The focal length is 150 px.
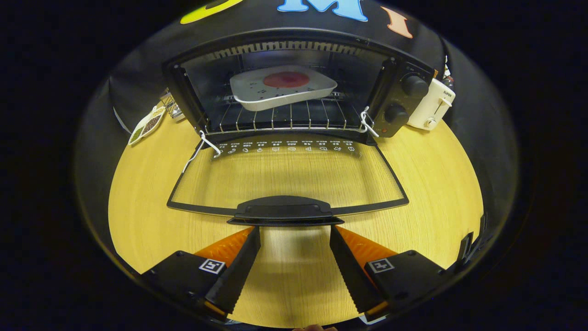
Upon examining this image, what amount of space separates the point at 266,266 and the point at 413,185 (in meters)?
0.261

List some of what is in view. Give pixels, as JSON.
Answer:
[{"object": "wooden table", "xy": [436, 184]}]

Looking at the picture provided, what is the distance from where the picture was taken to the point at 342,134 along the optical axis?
0.643ft

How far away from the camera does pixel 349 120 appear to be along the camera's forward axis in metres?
0.188

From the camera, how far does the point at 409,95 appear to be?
12.9 cm

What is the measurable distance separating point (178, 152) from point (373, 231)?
0.344 meters

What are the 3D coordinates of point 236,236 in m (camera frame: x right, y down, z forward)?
(-0.057, 0.073, 0.115)

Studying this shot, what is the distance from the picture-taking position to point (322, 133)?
7.70 inches

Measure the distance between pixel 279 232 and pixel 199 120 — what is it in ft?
0.620

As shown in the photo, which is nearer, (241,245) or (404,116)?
(241,245)

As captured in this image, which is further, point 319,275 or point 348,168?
point 348,168

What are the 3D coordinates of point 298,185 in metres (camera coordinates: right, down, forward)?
(0.000, 0.024, 0.179)

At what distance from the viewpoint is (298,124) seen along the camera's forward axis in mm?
186

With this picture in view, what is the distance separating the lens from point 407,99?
13.6 cm

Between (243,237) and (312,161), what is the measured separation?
5.41 inches

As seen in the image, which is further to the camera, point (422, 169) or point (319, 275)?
point (422, 169)

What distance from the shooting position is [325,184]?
0.592 feet

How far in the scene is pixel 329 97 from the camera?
0.218 metres
